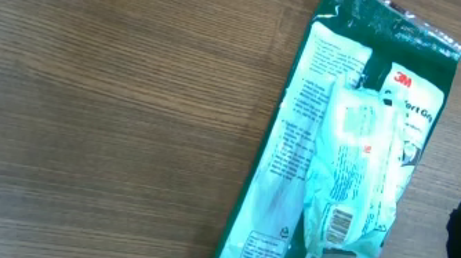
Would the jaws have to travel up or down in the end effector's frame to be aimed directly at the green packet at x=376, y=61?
down
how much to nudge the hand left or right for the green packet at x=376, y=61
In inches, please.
4.8 to the right
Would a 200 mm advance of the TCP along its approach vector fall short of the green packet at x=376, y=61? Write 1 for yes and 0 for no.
1
